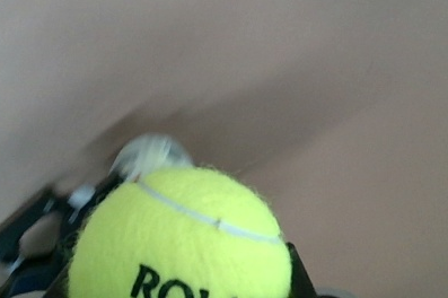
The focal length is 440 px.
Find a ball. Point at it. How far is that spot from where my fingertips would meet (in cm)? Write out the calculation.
Where the fingertips would meet: at (187, 260), depth: about 16.4 cm
Ball: at (179, 274), depth: about 10.9 cm
Forward = object depth - fingertip depth = 10.9 - 16.4 = -5.5 cm
Right of the fingertips: about 0.2 cm
Down from the fingertips: about -1.6 cm
Straight-line distance = sqrt(forward^2 + right^2 + down^2) = sqrt((-5.5)^2 + 0.2^2 + (-1.6)^2) = 5.7 cm
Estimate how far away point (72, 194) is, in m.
0.31
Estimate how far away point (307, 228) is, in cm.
44.9
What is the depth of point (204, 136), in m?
0.40
